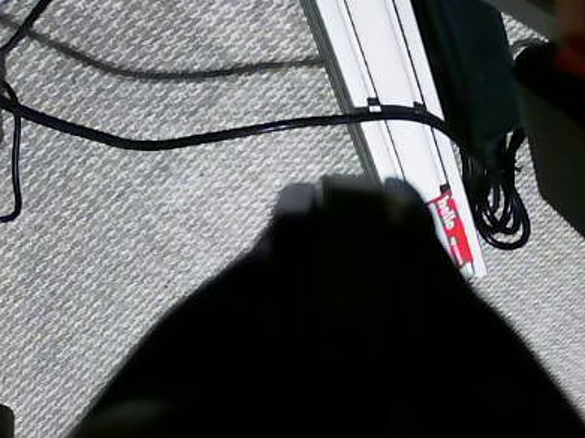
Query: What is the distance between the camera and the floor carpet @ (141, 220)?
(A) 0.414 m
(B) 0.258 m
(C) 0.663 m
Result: (C)
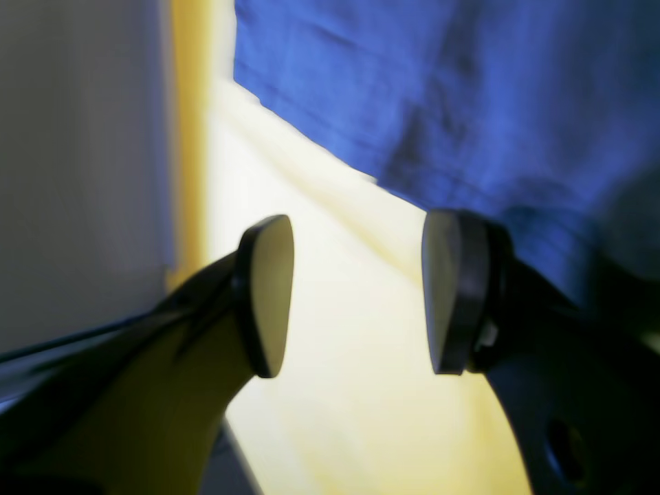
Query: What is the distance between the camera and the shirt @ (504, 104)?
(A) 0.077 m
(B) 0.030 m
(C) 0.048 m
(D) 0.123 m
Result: (D)
